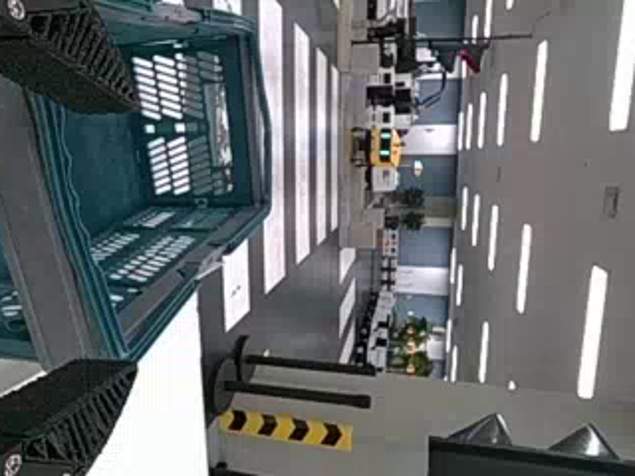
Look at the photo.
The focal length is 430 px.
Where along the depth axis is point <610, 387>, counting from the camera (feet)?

Somewhere near 11.6 feet.

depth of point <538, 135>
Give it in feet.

It's 18.8 feet away.

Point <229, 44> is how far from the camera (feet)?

It's 1.4 feet away.

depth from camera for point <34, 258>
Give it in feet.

Estimated at 0.7 feet.

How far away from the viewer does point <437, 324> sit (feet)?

42.3 feet or so.

